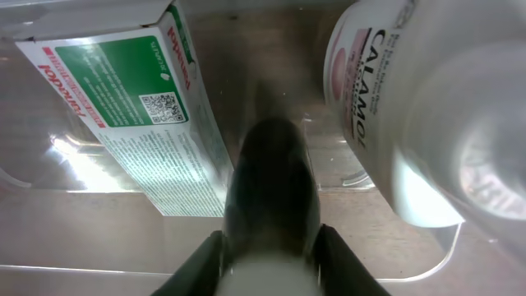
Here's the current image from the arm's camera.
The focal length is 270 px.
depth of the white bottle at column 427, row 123 Looks like 2.0 inches.
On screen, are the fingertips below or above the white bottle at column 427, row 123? The fingertips appear below the white bottle at column 427, row 123 in the frame.
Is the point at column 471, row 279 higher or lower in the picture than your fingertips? In the picture, the point at column 471, row 279 appears lower than the fingertips.
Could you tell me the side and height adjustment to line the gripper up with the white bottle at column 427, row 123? Translate 1.3 inches right and 2.1 inches up.
